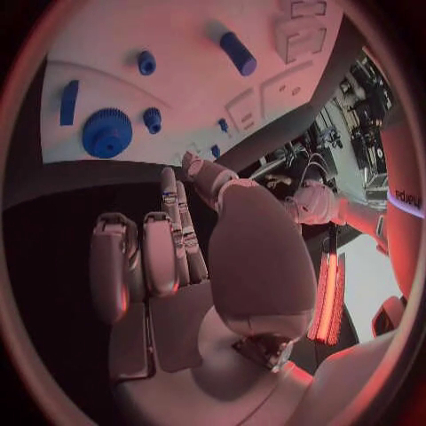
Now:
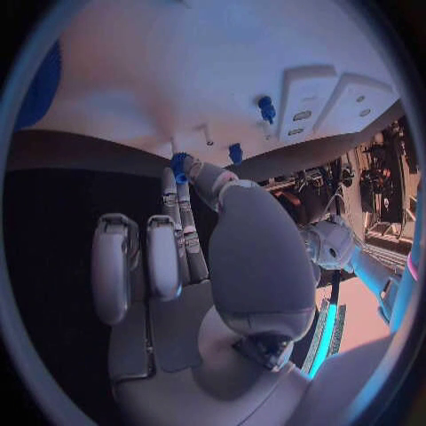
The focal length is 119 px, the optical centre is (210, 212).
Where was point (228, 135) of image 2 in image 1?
[208, 143]
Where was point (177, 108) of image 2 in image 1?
[179, 140]
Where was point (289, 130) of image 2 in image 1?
[244, 127]
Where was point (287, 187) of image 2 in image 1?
[278, 166]
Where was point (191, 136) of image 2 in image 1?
[187, 150]
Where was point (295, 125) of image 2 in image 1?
[246, 123]
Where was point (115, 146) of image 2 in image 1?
[146, 165]
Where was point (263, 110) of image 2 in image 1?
[221, 126]
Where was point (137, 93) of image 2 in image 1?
[161, 139]
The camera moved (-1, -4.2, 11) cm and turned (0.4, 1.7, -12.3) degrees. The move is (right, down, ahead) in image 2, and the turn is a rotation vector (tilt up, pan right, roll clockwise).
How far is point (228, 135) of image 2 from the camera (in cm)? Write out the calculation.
In image 1: (208, 143)
Lens distortion: too large to triangulate
Depth by eye: about 14.6 cm
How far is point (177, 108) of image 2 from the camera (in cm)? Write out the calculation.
In image 1: (179, 140)
Lens distortion: too large to triangulate
Depth by eye: about 8.7 cm
